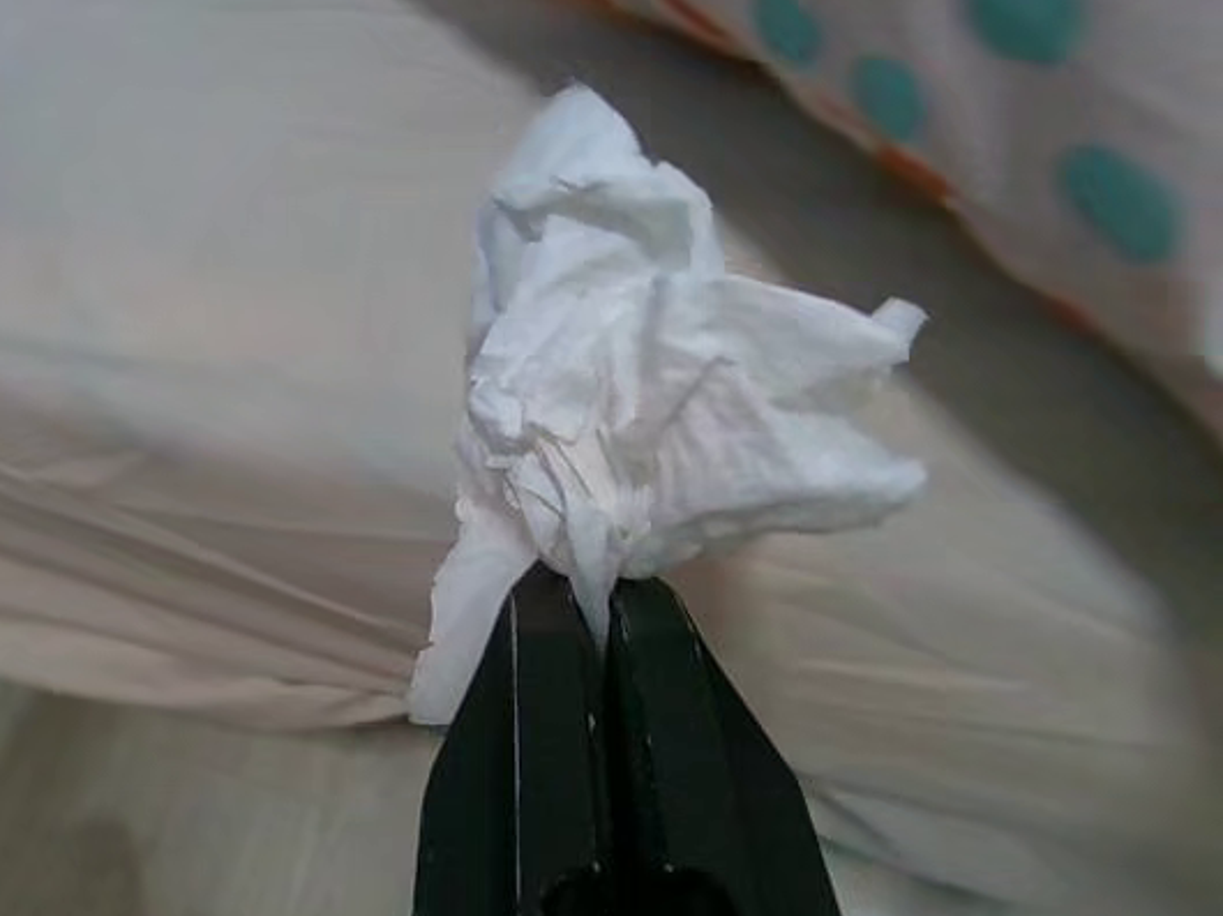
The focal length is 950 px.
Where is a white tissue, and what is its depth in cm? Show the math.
Location: (658, 398)
Edges: (466, 399), (918, 466)
Size in the image = √((918 − 466)² + (466 − 399)²) = 457 px
True size ≈ 4.7 cm
Distance from the camera = focal length × true size ÷ size in the image = 950 × 4.7 ÷ 457 = 9.8 cm
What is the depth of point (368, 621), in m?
0.32
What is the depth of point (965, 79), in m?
0.14
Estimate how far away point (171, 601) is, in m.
0.38
